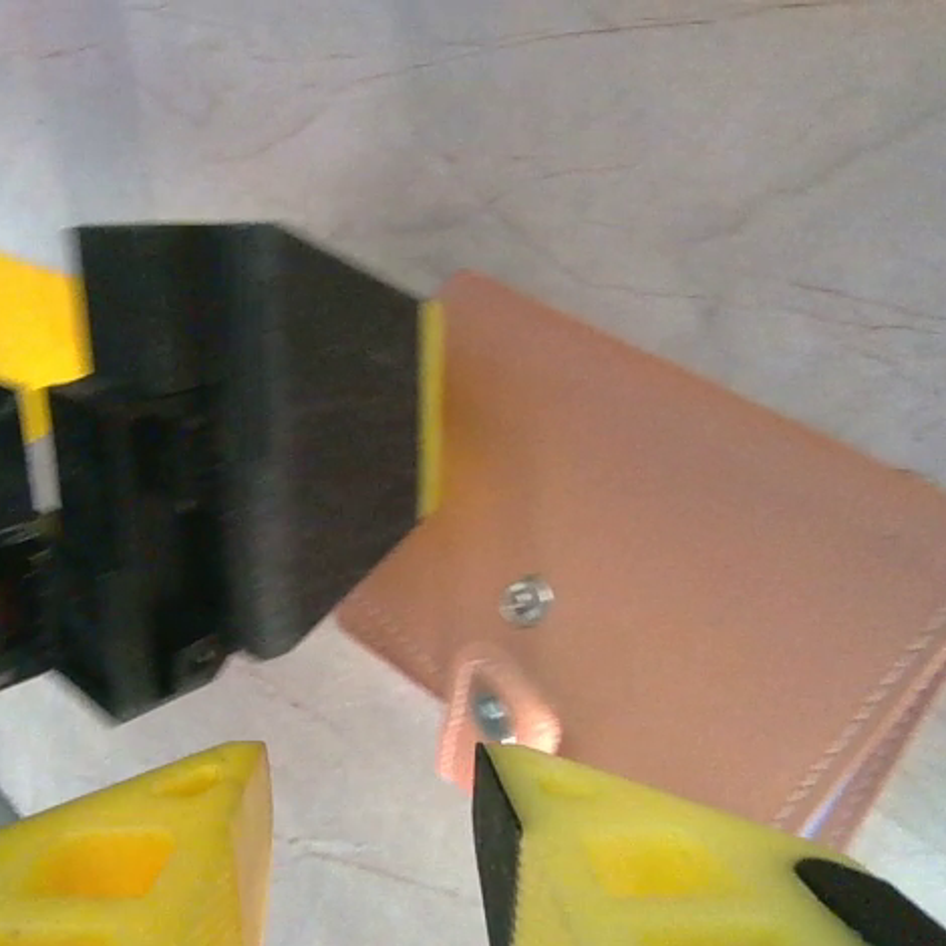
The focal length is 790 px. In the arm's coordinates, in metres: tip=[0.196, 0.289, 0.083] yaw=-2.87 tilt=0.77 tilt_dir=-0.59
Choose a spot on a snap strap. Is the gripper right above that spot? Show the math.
Snap strap: at (488, 709)
Spot straight below the gripper: (526, 716)
Offset right in the picture ~ -0.006 m
Offset up in the picture ~ 0.001 m
Picture right, in the arm's axes = (cos(yaw), sin(yaw)) = (cos(-2.87), sin(-2.87)) = (-0.963, -0.268)
Picture up, in the arm's axes = (-sin(yaw), cos(yaw)) = (0.268, -0.963)
Move = offset right * picture right + offset up * picture up = -0.006 * (-0.963, -0.268) + 0.001 * (0.268, -0.963) = (0.006, 0.001) m
Goal = tip + move = (0.196, 0.289) + (0.006, 0.001) = (0.202, 0.290) m
Distance to move = sqrt(0.006**2 + 0.001**2) = 0.006 m
Lined up (within 0.02 m)? 0.006 < 0.02, so yes
